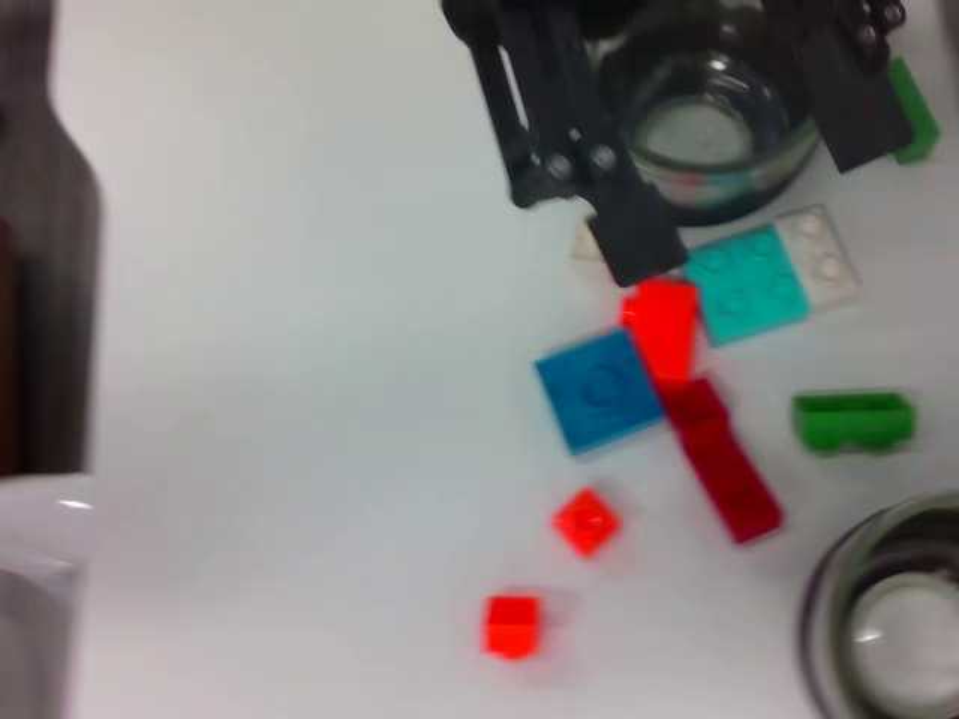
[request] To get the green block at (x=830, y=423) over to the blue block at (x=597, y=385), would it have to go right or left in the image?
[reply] left
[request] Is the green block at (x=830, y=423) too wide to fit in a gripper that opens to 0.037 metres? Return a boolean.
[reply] false
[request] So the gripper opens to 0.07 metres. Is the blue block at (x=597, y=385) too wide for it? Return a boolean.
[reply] false
